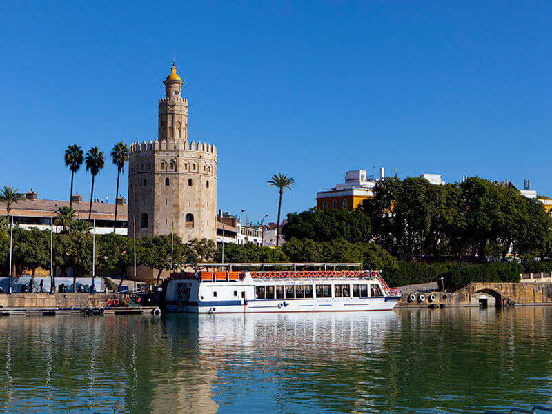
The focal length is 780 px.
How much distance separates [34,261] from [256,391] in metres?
45.9

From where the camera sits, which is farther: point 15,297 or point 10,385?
point 15,297

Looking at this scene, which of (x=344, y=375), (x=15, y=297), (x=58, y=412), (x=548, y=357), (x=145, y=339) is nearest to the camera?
(x=58, y=412)

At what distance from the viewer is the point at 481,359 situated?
3681 cm

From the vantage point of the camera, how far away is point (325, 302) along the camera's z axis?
225ft

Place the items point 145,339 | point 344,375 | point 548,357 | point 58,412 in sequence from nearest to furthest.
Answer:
1. point 58,412
2. point 344,375
3. point 548,357
4. point 145,339

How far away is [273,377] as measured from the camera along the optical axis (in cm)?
3137

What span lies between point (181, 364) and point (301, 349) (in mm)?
7722

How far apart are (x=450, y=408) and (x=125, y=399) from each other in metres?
11.1

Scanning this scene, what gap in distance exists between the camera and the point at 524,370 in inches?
1326

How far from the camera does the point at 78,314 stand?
63900 mm

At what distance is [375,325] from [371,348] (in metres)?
14.5

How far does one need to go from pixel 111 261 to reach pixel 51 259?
8488mm

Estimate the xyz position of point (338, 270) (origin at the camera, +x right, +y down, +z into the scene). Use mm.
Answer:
(6223, 6365, 77790)

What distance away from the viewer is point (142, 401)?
88.0 ft

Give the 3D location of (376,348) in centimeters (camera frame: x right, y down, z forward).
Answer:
(525, 742, 4085)

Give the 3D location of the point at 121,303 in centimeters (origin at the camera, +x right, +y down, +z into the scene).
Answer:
(-1328, 825, 6679)

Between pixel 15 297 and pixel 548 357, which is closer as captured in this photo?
pixel 548 357

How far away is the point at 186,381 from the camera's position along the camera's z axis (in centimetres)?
3065

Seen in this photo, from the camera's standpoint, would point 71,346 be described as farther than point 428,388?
Yes

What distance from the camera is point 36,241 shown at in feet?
231

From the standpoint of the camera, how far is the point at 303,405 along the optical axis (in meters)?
26.2

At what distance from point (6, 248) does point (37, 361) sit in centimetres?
3618
